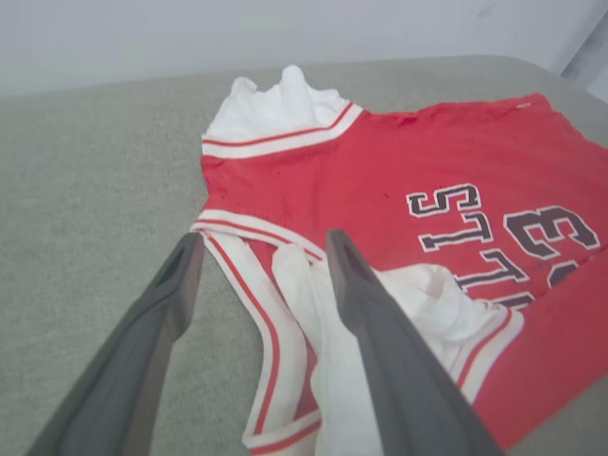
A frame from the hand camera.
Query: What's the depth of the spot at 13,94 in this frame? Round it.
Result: Around 43 centimetres.
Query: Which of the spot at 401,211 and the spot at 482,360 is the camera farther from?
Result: The spot at 401,211.
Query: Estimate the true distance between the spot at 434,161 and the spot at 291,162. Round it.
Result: Around 13 centimetres.
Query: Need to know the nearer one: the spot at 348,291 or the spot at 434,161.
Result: The spot at 348,291.
